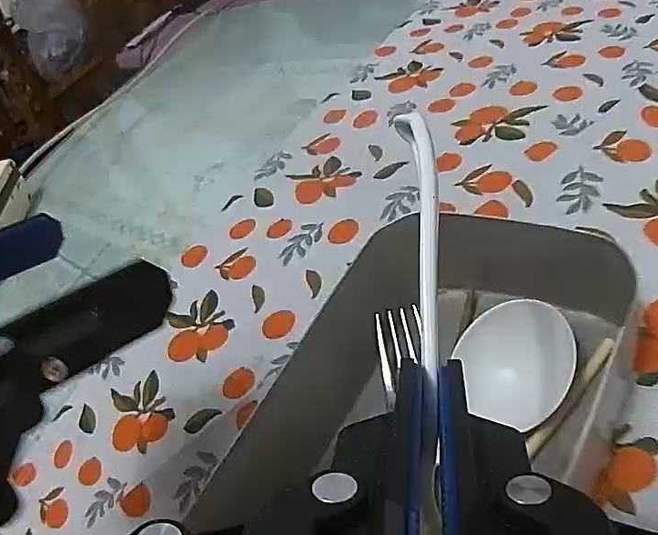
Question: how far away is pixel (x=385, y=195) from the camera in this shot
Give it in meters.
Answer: 0.359

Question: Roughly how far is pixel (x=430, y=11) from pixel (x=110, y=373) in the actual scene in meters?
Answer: 0.470

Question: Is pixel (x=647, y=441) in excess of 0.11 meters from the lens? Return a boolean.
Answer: true

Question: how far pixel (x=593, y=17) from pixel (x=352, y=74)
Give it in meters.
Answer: 0.232

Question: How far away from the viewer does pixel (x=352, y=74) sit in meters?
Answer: 0.513

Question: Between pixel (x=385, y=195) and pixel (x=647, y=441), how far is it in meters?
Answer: 0.225

